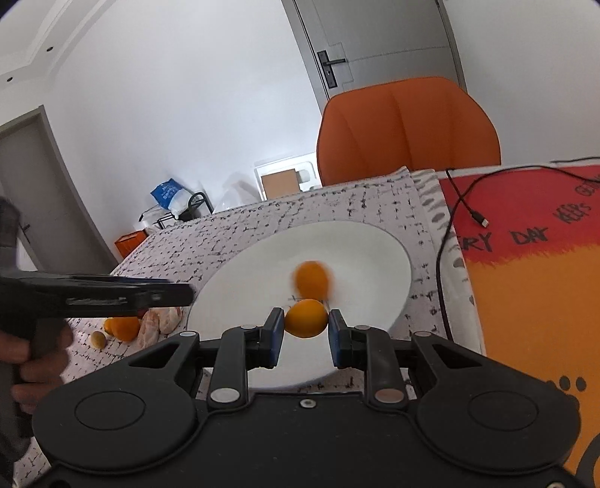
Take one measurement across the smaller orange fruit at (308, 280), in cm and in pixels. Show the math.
Real size ≈ 3.3 cm
Endpoints: (293, 280), (329, 280)
Apparent size = 329 − 293 = 36 px
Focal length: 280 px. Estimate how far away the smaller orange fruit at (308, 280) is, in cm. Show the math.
Depth = focal length × real size / apparent size = 280 × 3.3 / 36 = 25.7 cm
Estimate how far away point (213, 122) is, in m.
1.681
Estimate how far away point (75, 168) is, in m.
2.060
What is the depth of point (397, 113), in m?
0.658
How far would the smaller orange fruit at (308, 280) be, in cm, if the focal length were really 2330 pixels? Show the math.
Depth = focal length × real size / apparent size = 2330 × 3.3 / 36 = 213.6 cm
